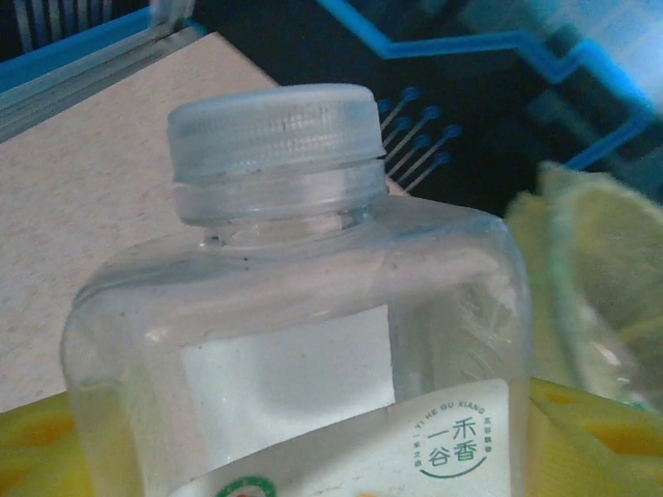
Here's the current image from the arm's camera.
depth difference (point (x=620, y=155) farther than point (x=268, y=99)) ... 0.383 m
depth difference (point (x=58, y=221) farther than point (x=466, y=373)) ... 0.296 m
depth difference (point (x=625, y=182) farther than point (x=593, y=351)) ... 0.102 m
dist point (x=620, y=155) to point (x=209, y=334) ... 0.544 m
